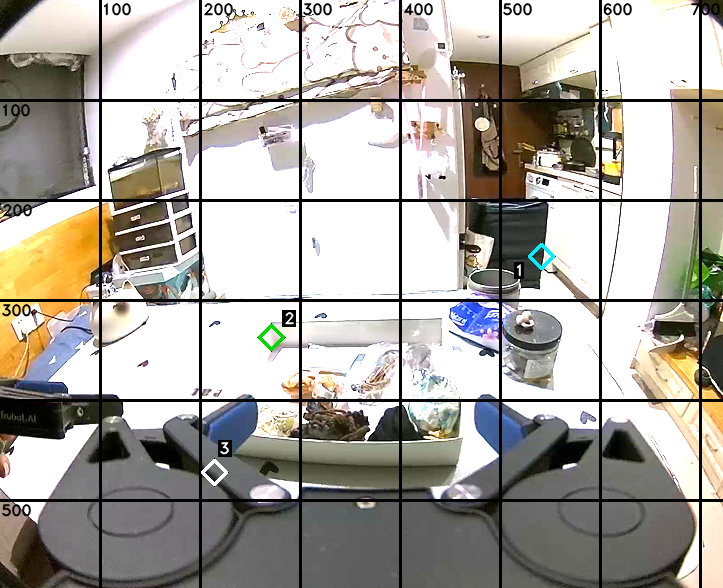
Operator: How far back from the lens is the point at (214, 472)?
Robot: 64 millimeters
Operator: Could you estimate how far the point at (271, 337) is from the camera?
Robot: 600 millimeters
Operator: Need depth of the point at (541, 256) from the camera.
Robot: 1365 millimeters
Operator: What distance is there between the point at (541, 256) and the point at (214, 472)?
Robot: 1566 millimeters
